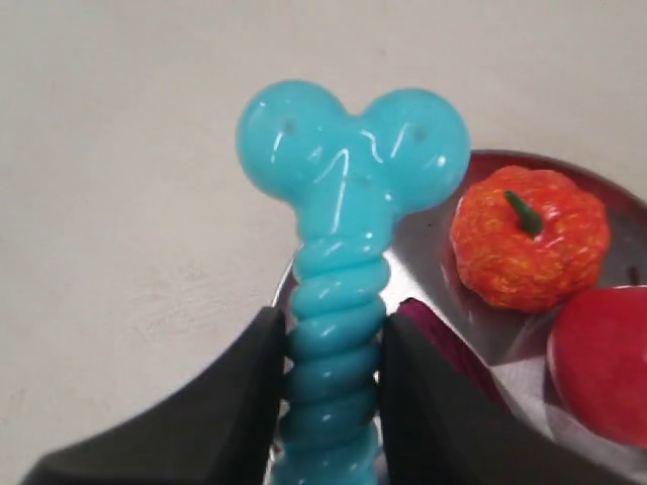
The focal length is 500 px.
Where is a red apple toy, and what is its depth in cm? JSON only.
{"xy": [598, 337], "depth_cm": 22.7}
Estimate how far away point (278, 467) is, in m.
0.111
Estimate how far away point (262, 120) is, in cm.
12.1
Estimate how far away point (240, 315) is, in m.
0.312
